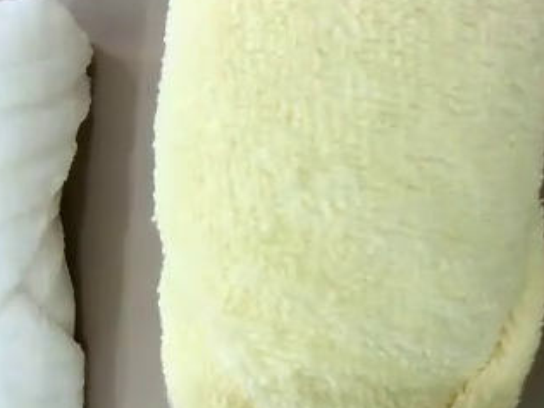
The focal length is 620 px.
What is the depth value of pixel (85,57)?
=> Roughly 9.1 in.
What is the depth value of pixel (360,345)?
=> Roughly 3.5 in.
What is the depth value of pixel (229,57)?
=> Roughly 3.5 in.
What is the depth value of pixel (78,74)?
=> Roughly 9.1 in.
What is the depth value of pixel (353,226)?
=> Roughly 3.4 in.
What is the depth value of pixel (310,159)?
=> Roughly 3.4 in.
